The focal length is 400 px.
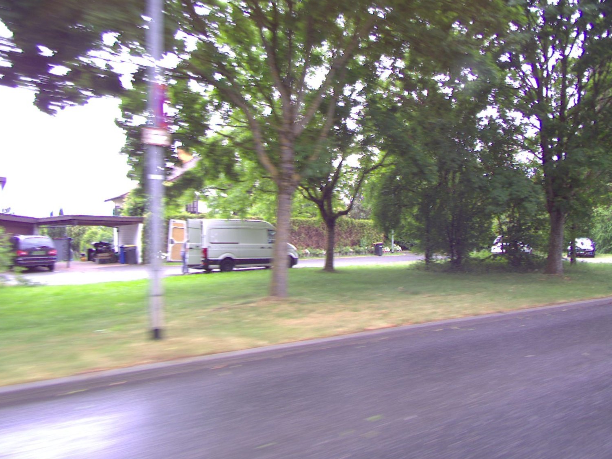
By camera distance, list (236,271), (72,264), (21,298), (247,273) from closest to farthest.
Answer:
1. (21,298)
2. (247,273)
3. (236,271)
4. (72,264)

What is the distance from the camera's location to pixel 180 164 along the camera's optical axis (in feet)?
31.0

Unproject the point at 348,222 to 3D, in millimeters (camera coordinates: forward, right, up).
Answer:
(33918, 3548, 590)

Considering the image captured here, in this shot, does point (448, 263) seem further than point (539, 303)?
Yes

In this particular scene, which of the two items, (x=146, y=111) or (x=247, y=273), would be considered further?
(x=247, y=273)

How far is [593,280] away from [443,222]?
5.71m

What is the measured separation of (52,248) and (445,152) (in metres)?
18.4

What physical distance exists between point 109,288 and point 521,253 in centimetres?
1571

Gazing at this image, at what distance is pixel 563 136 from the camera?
14.4 metres

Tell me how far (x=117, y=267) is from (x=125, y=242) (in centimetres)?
379

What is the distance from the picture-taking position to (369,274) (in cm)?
1334

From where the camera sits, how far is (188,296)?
339 inches

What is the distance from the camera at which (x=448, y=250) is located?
16.8 meters

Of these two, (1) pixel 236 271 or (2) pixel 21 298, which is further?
(1) pixel 236 271

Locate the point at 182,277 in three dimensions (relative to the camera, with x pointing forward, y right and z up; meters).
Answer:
(13.27, -4.17, -1.54)

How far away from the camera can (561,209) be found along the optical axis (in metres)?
14.2

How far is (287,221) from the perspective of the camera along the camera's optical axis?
8.38 m

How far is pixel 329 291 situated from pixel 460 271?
774 cm

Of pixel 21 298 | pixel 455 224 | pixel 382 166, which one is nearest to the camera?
pixel 21 298

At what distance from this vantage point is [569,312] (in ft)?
24.8

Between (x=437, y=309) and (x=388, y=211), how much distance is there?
12198 mm

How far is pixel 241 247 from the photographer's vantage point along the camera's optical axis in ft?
62.8

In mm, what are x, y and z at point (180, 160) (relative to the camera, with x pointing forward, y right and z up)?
(9237, -2955, 1553)
